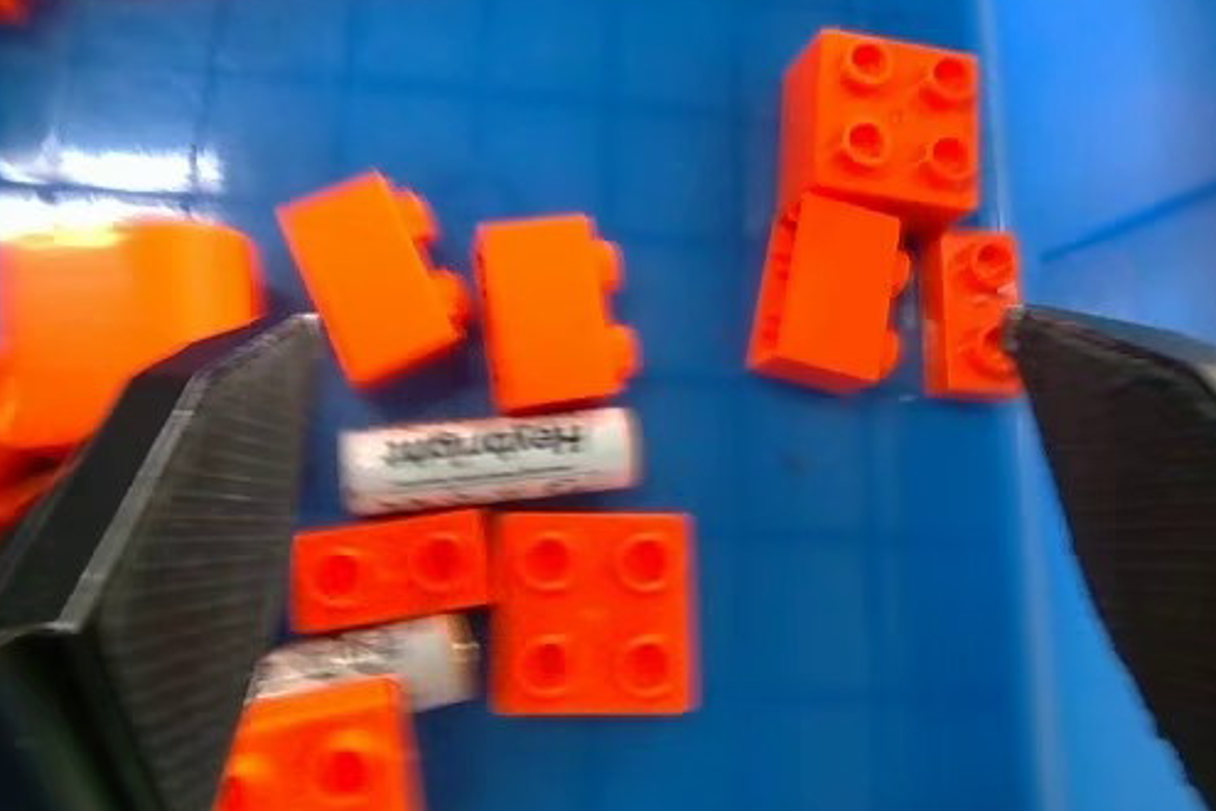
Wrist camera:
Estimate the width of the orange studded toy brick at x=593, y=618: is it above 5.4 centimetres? No
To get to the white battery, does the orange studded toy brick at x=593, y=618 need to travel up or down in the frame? Up
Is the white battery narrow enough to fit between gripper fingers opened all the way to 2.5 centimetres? Yes
